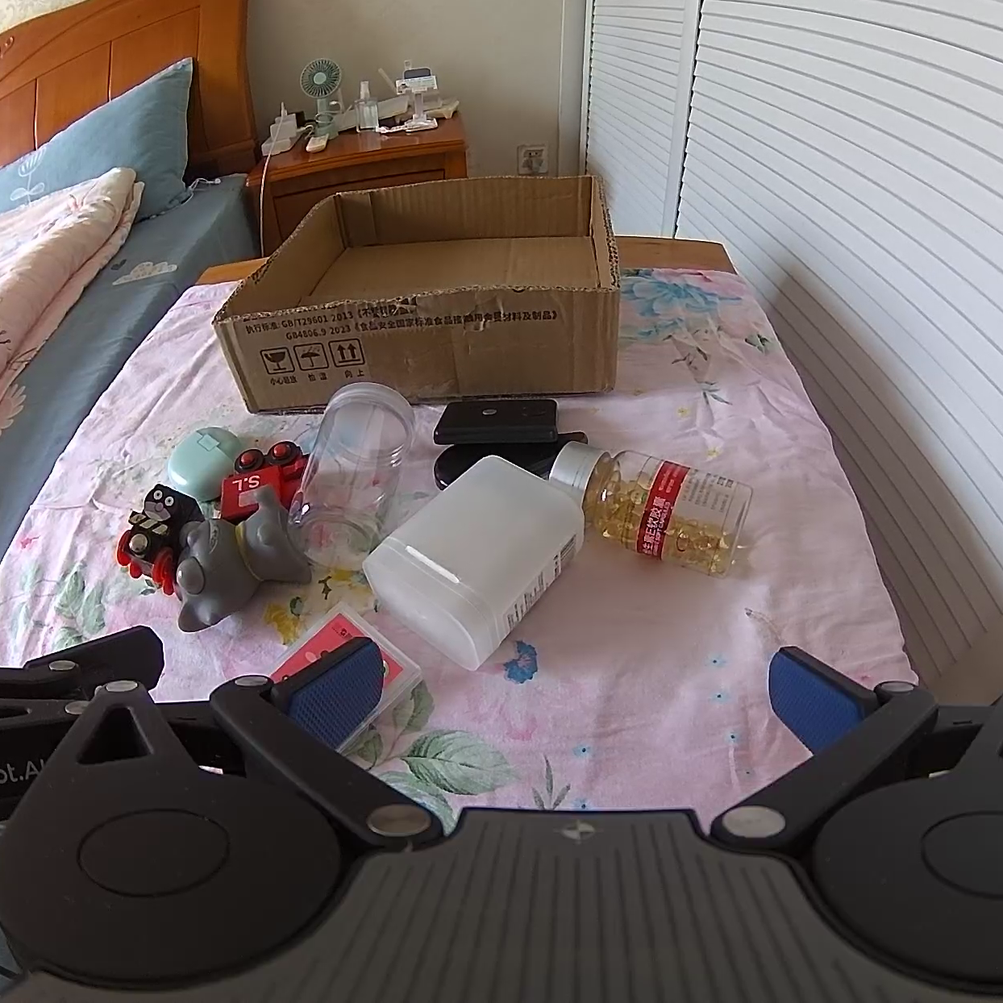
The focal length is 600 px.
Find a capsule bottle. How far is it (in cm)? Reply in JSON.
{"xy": [670, 510], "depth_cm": 26.8}
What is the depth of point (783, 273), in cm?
61.5
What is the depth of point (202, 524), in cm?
25.5
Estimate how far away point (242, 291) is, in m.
0.344
